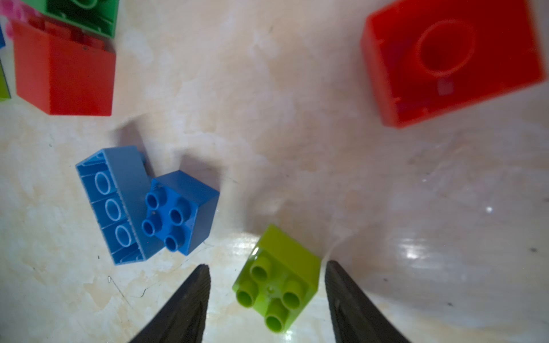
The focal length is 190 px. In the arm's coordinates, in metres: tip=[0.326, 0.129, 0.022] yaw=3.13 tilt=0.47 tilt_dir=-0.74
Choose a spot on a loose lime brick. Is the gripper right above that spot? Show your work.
Loose lime brick: at (278, 279)
Where the gripper would land: (268, 274)
Error right in the image ≈ 0.006 m
Error up in the image ≈ 0.002 m
Image right, in the arm's axes = (cos(yaw), sin(yaw)) = (cos(3.13), sin(3.13)) = (-1.000, 0.012)
Image up, in the arm's axes = (-sin(yaw), cos(yaw)) = (-0.012, -1.000)
Move = error right × image right + error up × image up = 0.006 × (-1.000, 0.012) + 0.002 × (-0.012, -1.000) = (-0.006, -0.002) m
Goal = tip + move = (0.326, 0.129) + (-0.006, -0.002) = (0.320, 0.127) m
Length of the move = √((-0.006)² + (-0.002)²) = 0.006 m
Lined up (within 0.02 m)? 0.006 < 0.02, so yes
